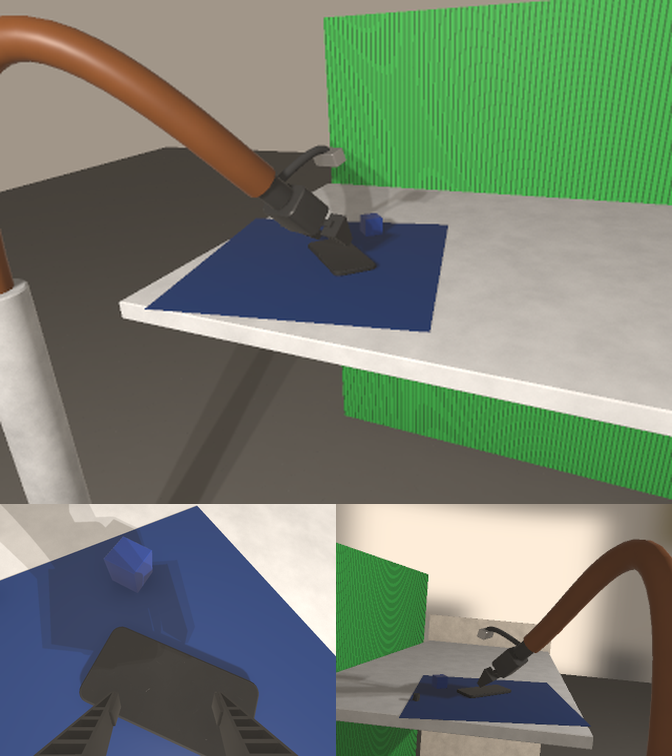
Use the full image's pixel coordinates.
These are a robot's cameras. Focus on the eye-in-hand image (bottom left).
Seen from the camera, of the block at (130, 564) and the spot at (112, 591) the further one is the spot at (112, 591).
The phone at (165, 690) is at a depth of 0.137 metres.
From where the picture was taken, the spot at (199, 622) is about 0.170 metres away.
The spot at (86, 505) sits 0.212 metres from the camera.
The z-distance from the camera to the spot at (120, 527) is 0.205 metres.
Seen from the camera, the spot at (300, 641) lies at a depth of 0.172 metres.
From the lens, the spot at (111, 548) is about 0.192 metres away.
